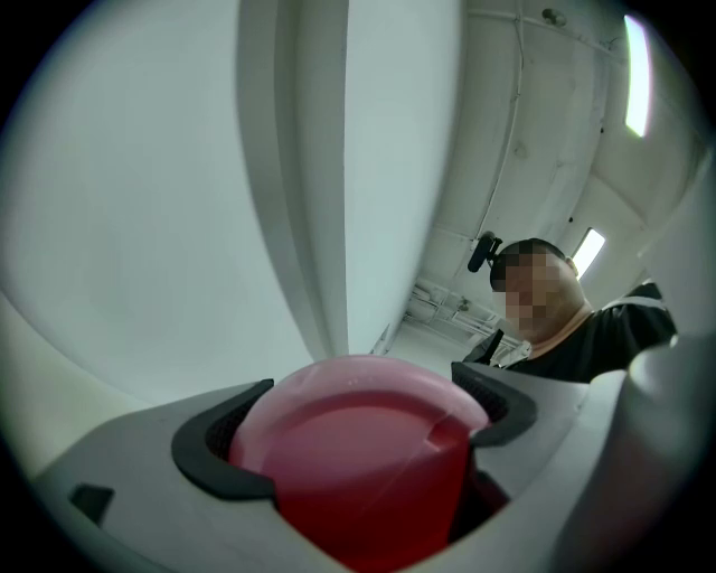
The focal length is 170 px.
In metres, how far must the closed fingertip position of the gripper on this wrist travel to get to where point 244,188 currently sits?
0.444

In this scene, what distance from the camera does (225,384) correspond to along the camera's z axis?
448 millimetres

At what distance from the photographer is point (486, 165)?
114.6 centimetres

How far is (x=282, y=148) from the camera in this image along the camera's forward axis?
33.4cm

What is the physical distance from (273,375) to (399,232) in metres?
0.954

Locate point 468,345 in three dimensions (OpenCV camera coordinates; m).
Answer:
(1.873, 1.067, 2.616)

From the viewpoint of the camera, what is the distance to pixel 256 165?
307mm

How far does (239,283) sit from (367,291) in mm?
540

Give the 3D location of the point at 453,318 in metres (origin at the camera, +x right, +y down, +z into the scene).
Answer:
(1.396, 0.509, 2.377)

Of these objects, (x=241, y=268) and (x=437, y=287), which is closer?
(x=241, y=268)

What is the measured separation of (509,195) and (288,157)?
2062 millimetres

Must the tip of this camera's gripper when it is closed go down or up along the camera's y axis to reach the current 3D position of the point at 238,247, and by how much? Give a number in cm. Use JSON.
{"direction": "up", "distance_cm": 14.8}

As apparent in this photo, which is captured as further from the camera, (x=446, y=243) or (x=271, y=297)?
(x=446, y=243)

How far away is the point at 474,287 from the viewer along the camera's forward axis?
2.068 m

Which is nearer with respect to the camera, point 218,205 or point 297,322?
point 218,205

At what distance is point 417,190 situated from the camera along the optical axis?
0.832 meters

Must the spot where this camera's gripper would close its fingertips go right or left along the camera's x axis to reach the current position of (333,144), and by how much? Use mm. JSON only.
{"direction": "left", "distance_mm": 71}

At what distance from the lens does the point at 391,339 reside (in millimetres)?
2477

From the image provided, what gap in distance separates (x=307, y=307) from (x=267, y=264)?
306 mm

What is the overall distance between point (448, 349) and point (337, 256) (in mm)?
2836

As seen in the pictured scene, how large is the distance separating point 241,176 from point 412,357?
2.804 m

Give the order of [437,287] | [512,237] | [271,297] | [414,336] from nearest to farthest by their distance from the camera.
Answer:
[271,297], [512,237], [437,287], [414,336]

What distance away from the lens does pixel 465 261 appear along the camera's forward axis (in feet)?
5.945

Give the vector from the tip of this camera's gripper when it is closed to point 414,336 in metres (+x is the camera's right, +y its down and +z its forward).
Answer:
(0.889, 0.829, 2.664)

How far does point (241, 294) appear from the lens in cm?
41.8

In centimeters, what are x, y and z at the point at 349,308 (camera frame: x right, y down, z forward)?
(-5.3, 9.6, 69.0)

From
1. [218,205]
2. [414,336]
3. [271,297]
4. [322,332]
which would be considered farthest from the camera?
[414,336]
